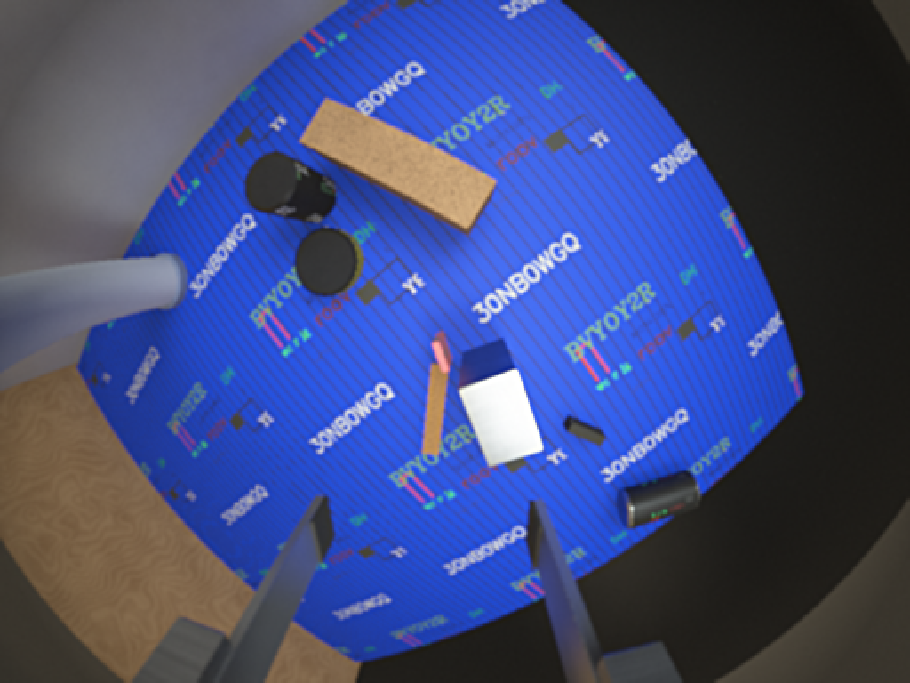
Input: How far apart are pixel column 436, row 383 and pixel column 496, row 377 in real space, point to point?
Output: 164 mm
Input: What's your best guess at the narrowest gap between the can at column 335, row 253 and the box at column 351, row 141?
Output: 69 mm
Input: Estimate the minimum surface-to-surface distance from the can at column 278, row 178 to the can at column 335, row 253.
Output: 14 mm
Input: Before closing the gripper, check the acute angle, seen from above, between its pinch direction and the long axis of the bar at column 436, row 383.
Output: 83°
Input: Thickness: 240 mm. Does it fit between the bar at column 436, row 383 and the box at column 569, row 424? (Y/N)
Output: N
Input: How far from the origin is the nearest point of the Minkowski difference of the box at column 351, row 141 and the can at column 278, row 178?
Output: 18 mm
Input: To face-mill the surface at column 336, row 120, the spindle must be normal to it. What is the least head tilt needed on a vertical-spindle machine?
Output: 0°
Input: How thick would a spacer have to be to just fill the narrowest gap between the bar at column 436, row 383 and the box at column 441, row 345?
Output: 8 mm
